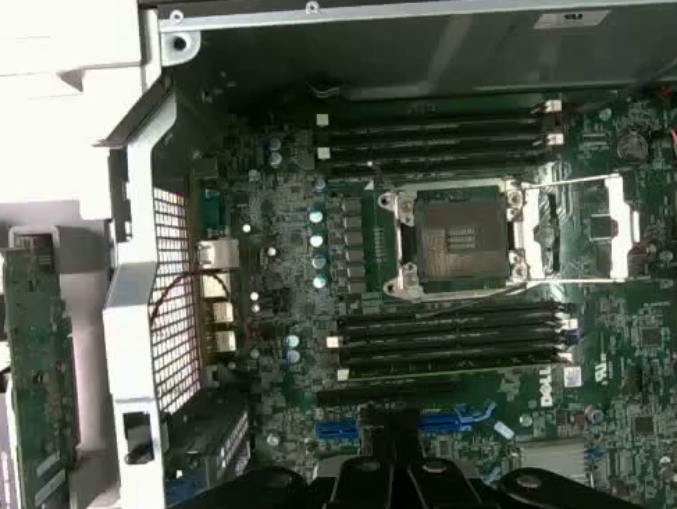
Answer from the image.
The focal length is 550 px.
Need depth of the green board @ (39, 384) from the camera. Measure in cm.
Approx. 31.4 cm.
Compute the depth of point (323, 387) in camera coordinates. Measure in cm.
Approx. 35.1 cm.
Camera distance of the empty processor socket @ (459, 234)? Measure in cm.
Approx. 34.7 cm.
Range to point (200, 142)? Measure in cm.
Approx. 28.1 cm.
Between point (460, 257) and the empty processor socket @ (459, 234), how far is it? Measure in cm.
Approx. 1.5 cm.
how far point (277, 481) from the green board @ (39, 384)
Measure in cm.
Approx. 26.6 cm.
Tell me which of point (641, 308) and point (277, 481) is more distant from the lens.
Point (641, 308).
